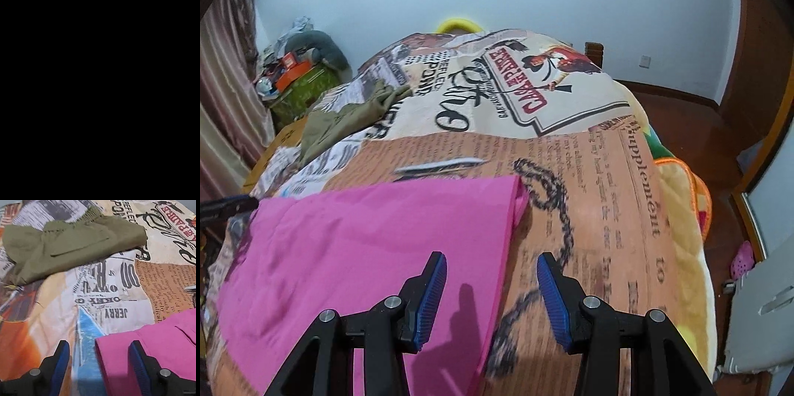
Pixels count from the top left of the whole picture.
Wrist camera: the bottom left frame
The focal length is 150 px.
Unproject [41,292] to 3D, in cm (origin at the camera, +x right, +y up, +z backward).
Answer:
(-9.6, 1.0, -24.1)

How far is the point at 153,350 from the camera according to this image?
4.94 inches

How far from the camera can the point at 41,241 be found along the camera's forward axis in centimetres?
30.8

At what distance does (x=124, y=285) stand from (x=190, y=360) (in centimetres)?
15.8

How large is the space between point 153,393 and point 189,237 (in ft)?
1.571

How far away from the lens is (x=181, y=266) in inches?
11.32

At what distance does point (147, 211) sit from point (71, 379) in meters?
0.519

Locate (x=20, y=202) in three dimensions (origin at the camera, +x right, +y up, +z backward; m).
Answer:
(-0.417, 0.525, -0.595)

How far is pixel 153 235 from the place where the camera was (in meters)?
0.325

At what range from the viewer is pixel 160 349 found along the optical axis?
126 mm

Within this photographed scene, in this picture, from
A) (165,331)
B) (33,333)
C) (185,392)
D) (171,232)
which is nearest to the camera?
(185,392)

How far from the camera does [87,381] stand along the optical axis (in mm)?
131

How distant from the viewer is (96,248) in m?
0.260

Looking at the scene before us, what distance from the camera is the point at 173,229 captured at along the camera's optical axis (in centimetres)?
39.0

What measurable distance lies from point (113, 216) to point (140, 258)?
0.134 metres

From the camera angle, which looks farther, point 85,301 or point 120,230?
point 120,230

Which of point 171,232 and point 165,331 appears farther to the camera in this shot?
point 171,232

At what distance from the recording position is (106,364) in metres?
0.119

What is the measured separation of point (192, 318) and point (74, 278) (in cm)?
18.5

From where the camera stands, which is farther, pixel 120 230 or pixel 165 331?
pixel 120 230

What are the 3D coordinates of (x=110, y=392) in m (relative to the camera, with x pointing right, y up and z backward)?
(0.010, -0.080, -0.107)

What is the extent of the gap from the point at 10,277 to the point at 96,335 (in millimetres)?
220

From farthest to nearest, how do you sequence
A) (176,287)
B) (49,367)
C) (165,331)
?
(176,287) → (165,331) → (49,367)
